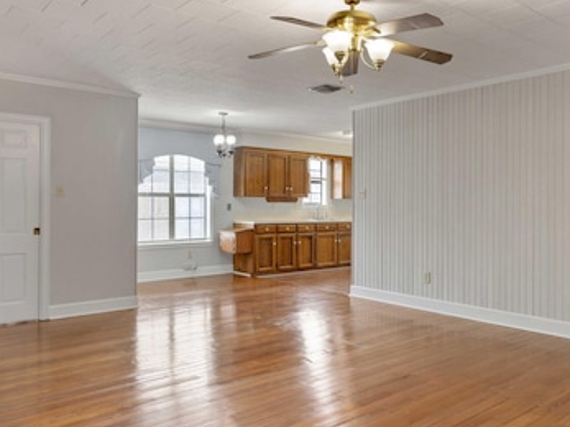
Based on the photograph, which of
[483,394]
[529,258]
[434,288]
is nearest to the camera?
[483,394]

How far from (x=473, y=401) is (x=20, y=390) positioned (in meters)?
2.80

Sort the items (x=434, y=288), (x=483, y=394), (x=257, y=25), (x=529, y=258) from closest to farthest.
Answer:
(x=483, y=394)
(x=257, y=25)
(x=529, y=258)
(x=434, y=288)

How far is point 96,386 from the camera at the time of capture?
3.47 m

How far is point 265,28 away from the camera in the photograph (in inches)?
147

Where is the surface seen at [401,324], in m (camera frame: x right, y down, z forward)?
(1.15, 1.08, 5.02)

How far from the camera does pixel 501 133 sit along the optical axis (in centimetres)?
496

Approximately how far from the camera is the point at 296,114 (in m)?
7.14

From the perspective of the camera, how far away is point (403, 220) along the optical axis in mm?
5994

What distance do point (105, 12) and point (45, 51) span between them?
1216 millimetres

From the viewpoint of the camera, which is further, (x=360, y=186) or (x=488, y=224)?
(x=360, y=186)

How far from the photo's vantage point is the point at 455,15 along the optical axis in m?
3.36

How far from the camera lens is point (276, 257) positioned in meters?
8.68

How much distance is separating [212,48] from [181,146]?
4.37 m

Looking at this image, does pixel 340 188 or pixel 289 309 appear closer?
pixel 289 309

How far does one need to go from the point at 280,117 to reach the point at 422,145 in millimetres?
2426

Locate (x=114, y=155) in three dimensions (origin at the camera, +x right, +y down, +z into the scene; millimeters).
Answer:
(-1847, -639, 5957)

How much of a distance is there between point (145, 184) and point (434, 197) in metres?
4.58

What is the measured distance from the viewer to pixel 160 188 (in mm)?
8377

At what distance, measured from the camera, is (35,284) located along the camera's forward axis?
217 inches

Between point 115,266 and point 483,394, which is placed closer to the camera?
point 483,394

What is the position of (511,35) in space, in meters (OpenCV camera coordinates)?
(1.68, -1.31, 3.72)

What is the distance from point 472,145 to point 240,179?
4.49 m
